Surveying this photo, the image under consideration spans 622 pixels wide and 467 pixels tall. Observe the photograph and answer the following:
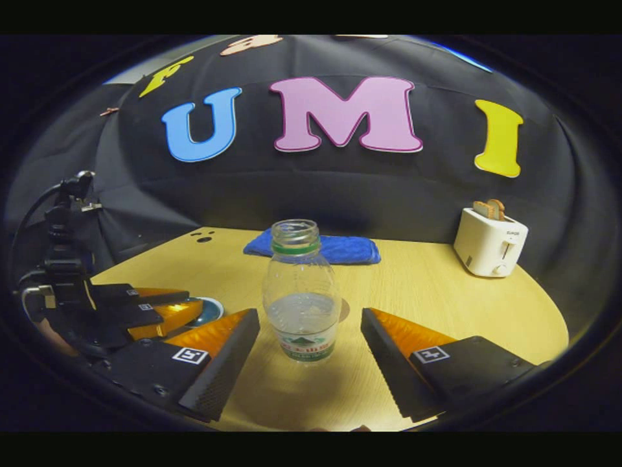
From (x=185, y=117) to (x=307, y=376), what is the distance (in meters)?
0.76

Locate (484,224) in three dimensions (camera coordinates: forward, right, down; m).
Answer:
(0.317, 0.363, -0.025)

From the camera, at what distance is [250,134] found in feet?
1.59

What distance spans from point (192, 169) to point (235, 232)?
281mm

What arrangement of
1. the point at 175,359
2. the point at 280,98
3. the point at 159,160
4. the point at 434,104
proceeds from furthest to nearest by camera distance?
the point at 159,160, the point at 280,98, the point at 434,104, the point at 175,359

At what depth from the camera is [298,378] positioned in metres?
0.18

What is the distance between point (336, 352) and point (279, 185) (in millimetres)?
476

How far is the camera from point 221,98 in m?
0.43

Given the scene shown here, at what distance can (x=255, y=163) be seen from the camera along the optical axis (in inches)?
20.82

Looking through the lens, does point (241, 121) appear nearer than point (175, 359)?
No

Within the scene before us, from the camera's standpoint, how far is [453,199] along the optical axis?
454 mm

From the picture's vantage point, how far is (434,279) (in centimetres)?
38.2

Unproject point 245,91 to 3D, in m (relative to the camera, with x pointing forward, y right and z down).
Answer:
(0.415, -0.178, -0.443)

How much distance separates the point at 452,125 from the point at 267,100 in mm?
471

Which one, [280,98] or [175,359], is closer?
[175,359]

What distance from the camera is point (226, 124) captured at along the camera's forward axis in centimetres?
47.3

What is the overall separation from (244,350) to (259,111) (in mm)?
571

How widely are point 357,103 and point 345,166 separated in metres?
0.19

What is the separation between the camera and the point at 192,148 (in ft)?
1.67

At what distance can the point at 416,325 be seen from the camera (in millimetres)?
107

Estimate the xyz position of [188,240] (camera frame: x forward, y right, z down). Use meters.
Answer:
(0.594, -0.405, 0.023)

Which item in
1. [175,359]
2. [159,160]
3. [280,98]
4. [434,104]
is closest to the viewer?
[175,359]
